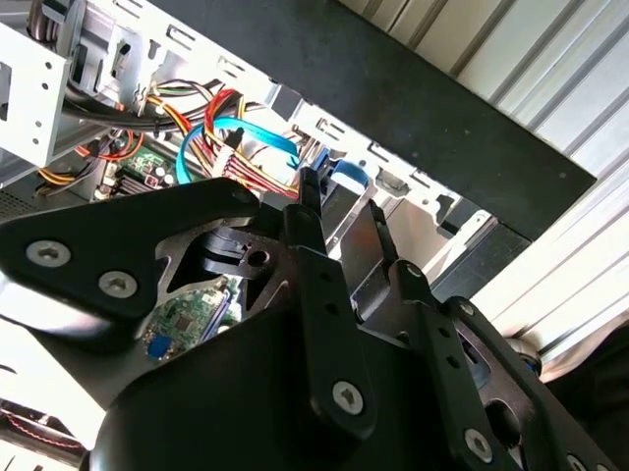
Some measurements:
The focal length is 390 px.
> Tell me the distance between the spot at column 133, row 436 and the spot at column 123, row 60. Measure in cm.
28.0
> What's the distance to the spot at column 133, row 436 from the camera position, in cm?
5.2
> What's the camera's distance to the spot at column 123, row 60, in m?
0.265
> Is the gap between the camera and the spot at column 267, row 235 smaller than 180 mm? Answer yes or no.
Yes.
